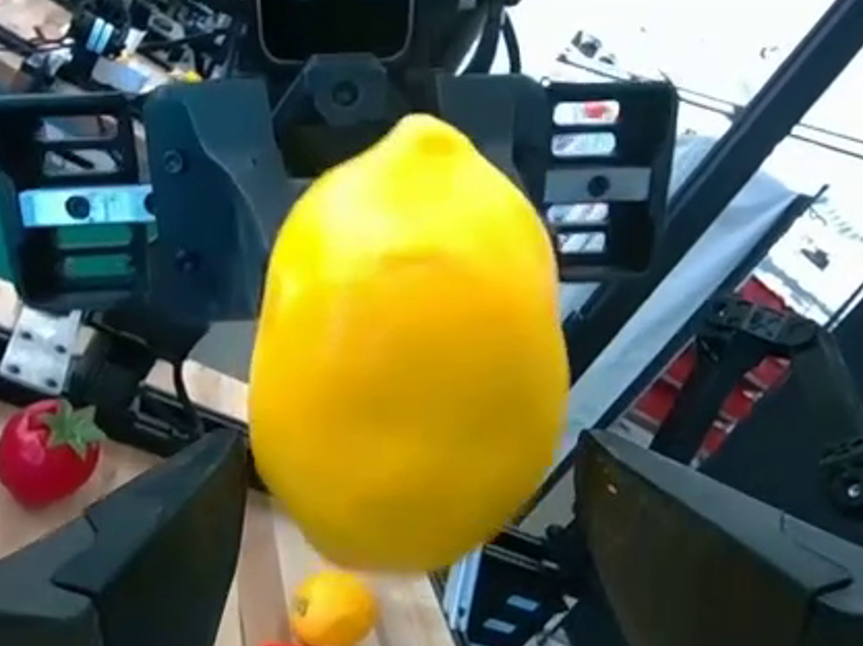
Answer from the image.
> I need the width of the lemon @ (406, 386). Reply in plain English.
About 0.045 meters, judging by the image.
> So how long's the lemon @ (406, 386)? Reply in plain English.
It's about 0.070 meters long.
